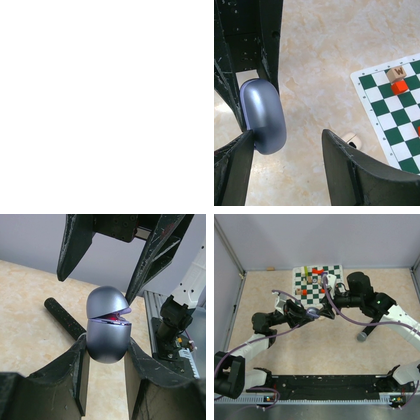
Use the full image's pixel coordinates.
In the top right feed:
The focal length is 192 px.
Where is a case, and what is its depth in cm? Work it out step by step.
Position in the image: (263, 115)
Edge pixels: (255, 78), (272, 153)
Size in the image = sqrt((272 - 255)**2 + (153 - 78)**2) = 77 px
Physical size ~ 6.3 cm
Depth = focal length * physical size / size in the image = 192 * 6.3 / 77 = 15.7 cm
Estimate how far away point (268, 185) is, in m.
0.42
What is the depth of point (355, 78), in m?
0.50
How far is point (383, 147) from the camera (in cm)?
43.9
